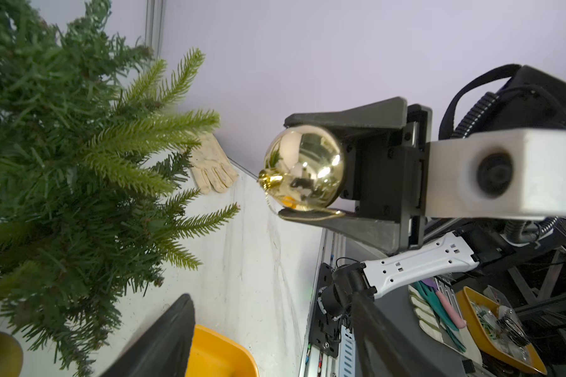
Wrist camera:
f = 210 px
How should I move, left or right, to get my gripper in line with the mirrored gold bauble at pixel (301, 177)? Right
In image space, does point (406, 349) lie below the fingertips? Yes
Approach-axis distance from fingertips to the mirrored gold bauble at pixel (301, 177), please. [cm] 5.3 cm
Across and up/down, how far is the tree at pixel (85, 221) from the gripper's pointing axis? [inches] 7.1 in to the left, then 1.2 in down
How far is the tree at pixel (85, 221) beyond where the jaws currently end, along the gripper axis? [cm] 10.1 cm
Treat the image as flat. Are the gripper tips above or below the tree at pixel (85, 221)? Below
